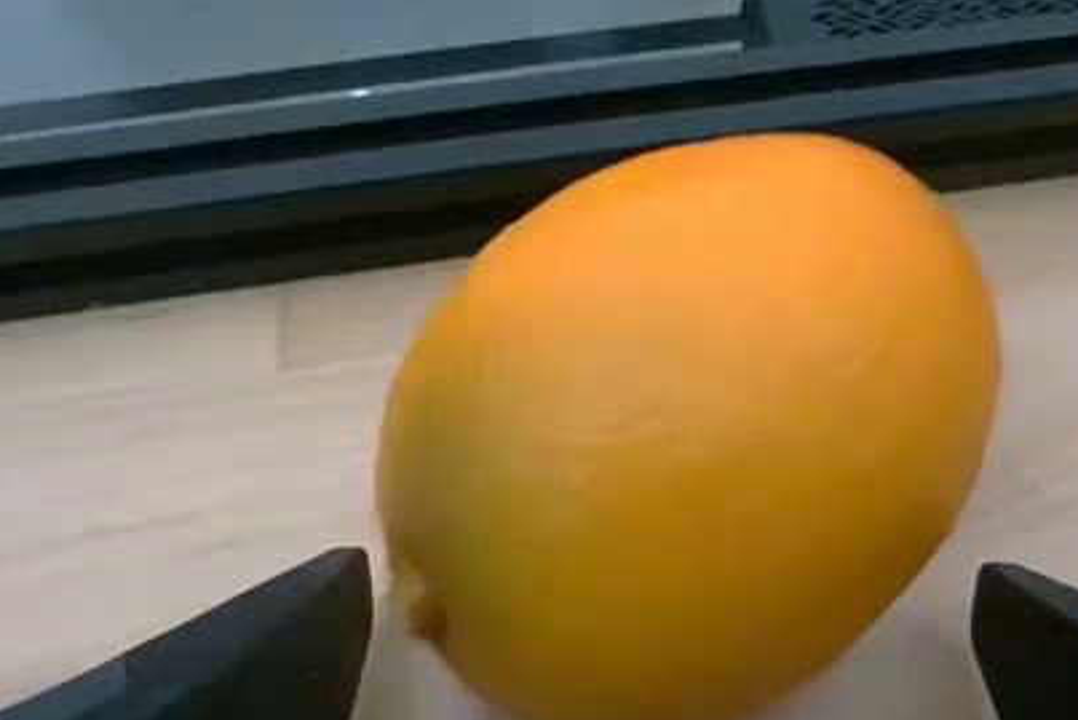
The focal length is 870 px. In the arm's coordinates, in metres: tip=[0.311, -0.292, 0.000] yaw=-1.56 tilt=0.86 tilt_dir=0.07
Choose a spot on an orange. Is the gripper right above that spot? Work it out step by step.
Orange: pixel (694, 434)
Spot straight below the gripper: (686, 587)
Gap right in the picture ~ 0.000 m
Gap up in the picture ~ 0.001 m
Picture right, in the arm's axes = (cos(yaw), sin(yaw)) = (cos(-1.56), sin(-1.56)) = (0.011, -1.000)
Picture up, in the arm's axes = (-sin(yaw), cos(yaw)) = (1.000, 0.011)
Move = gap right * picture right + gap up * picture up = 0.000 * (0.011, -1.000) + 0.001 * (1.000, 0.011) = (0.001, 0.000) m
New position = tip + move = (0.311, -0.292) + (0.001, 0.000) = (0.312, -0.292) m
Length of the move = sqrt(0.001**2 + 0.000**2) = 0.001 m
Lined up (within 0.02 m)? 0.001 < 0.02, so yes
